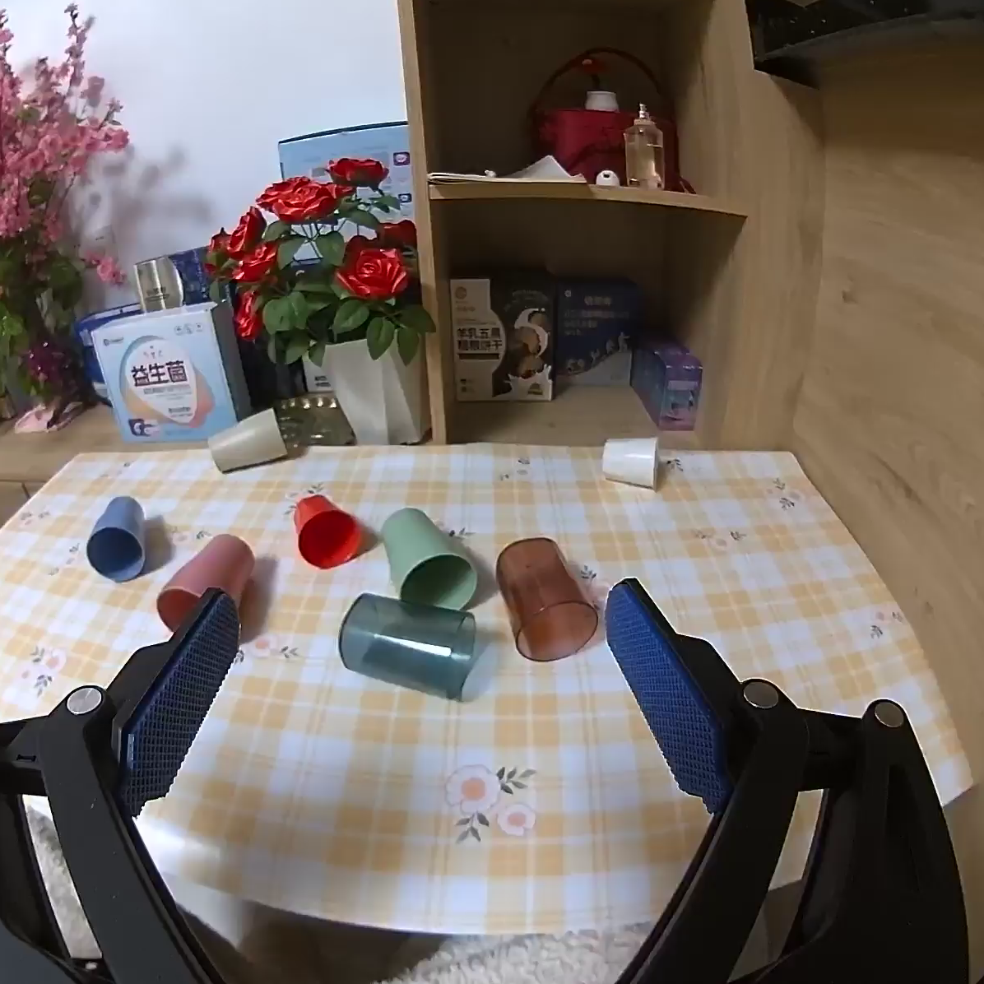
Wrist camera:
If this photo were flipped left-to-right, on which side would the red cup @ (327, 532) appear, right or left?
Right.
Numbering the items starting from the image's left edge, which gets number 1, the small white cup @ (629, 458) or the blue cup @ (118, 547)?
The blue cup.
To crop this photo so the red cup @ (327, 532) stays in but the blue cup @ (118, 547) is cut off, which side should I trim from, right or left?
Left.
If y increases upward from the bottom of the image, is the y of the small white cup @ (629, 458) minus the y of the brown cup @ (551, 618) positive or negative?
Positive.
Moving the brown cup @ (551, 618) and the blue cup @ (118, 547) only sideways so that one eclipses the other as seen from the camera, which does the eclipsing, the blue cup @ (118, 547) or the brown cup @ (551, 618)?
The brown cup.
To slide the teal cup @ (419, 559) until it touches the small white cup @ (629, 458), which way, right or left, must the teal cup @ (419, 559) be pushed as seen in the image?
Right.
